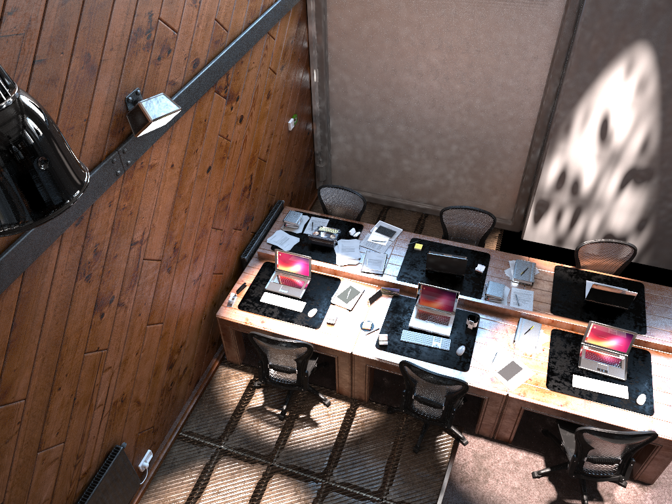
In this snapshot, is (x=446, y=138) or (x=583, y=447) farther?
(x=446, y=138)

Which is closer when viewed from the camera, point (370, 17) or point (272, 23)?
point (272, 23)

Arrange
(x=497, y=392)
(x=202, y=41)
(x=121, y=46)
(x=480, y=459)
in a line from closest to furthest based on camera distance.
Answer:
(x=121, y=46) < (x=202, y=41) < (x=497, y=392) < (x=480, y=459)

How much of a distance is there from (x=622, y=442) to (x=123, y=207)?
13.0 feet

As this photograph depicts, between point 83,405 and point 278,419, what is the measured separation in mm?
2001

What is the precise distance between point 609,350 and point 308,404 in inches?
110

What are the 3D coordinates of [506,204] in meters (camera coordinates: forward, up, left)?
(7.27, 0.59, -2.13)

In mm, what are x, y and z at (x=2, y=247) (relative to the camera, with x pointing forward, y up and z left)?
(3092, 26, 1773)

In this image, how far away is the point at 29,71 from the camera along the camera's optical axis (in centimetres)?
301

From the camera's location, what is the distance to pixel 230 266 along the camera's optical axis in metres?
5.91

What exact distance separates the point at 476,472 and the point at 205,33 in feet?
14.2

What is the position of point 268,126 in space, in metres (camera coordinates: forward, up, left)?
(6.04, 1.30, 0.70)

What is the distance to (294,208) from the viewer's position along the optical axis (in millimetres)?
6688

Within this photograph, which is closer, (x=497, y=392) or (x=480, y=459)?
(x=497, y=392)

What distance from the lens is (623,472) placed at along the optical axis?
4636mm

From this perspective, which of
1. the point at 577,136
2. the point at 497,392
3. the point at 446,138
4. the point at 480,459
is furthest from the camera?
the point at 446,138

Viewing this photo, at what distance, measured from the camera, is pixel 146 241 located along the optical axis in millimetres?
4372

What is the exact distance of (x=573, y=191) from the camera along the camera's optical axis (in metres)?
6.47

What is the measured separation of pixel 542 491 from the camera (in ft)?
16.4

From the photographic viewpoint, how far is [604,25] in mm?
5242

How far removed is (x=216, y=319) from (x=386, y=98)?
3.23 m

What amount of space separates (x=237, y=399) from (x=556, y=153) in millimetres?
4204

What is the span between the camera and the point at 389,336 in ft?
17.5
